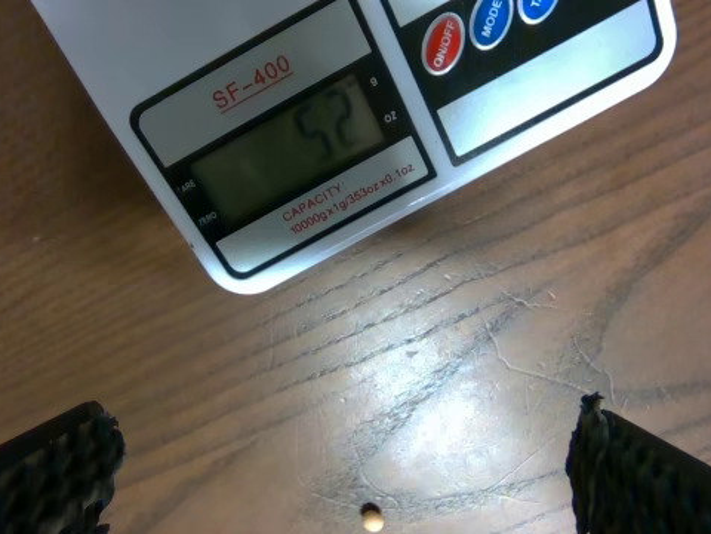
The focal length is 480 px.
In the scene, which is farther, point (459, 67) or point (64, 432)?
point (459, 67)

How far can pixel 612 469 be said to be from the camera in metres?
0.09

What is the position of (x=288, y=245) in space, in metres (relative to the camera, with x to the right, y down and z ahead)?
(-0.020, -0.006, 0.143)

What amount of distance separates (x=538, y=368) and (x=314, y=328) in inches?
3.24

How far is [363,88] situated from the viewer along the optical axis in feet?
0.43

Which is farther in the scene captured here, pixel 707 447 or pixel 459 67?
pixel 707 447

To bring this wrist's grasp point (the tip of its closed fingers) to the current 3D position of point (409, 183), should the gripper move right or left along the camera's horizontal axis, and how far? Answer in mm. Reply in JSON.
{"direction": "right", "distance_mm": 18}

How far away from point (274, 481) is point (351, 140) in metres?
0.13

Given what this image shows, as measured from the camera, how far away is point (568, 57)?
0.441ft

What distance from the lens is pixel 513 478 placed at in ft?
0.61

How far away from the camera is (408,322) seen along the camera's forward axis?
0.17 metres

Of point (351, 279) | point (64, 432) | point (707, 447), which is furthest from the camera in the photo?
point (707, 447)

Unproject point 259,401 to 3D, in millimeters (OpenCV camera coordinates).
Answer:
(-34, 48, 172)

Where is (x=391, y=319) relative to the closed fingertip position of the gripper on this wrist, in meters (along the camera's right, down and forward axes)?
(0.015, -0.016, 0.073)

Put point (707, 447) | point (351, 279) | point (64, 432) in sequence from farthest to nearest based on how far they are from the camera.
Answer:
point (707, 447), point (351, 279), point (64, 432)

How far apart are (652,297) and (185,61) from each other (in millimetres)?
169

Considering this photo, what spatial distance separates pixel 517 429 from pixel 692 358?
0.227 ft

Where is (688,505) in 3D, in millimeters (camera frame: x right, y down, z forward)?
(47, 34, 68)

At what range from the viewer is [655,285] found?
17.0 centimetres

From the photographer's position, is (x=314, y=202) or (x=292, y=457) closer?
(x=314, y=202)

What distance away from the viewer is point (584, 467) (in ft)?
0.31

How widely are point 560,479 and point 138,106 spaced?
19.5 centimetres

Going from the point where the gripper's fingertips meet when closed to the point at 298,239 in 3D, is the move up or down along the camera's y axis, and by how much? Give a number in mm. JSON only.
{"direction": "up", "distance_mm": 42}

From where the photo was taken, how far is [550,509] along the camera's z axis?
0.620ft

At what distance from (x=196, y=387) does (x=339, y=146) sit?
9.9 centimetres

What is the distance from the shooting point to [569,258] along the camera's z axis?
16.6 centimetres

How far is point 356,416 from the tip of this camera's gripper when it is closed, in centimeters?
8.3
